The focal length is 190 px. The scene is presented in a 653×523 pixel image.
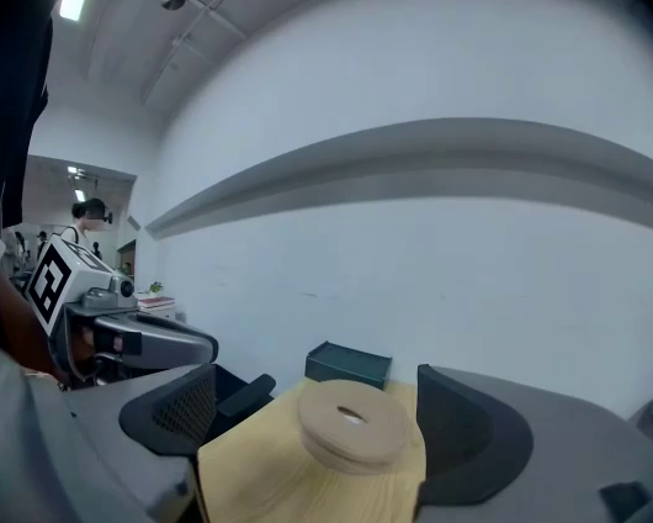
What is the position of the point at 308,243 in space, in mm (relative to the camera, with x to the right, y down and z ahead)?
(-68, -69, 712)

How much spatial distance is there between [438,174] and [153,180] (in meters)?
2.489

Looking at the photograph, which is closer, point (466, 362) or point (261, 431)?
point (261, 431)

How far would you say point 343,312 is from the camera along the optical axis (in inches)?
24.85

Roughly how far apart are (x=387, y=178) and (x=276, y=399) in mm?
745

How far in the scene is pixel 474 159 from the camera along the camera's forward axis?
456 mm

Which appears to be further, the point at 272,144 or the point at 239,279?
the point at 239,279

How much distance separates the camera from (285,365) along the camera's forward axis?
73.3 centimetres

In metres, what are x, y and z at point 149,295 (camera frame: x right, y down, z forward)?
(-1.354, 0.244, 1.076)

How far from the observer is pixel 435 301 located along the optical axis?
0.498 metres

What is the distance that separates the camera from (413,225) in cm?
54.3

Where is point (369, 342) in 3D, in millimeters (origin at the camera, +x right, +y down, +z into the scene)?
(143, 267, 580)

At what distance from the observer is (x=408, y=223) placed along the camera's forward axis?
550mm

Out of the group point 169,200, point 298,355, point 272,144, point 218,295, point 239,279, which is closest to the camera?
point 272,144

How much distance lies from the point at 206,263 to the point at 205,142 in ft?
2.483

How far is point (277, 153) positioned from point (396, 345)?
76.2cm

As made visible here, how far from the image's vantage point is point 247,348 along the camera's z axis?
2.800ft

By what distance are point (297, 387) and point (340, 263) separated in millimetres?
423

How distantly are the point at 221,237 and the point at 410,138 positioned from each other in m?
1.030

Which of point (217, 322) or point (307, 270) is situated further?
point (217, 322)

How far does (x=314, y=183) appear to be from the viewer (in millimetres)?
716

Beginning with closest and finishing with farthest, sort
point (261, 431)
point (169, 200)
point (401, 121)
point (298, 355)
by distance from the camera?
point (261, 431) → point (401, 121) → point (298, 355) → point (169, 200)

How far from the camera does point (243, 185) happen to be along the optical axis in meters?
0.847
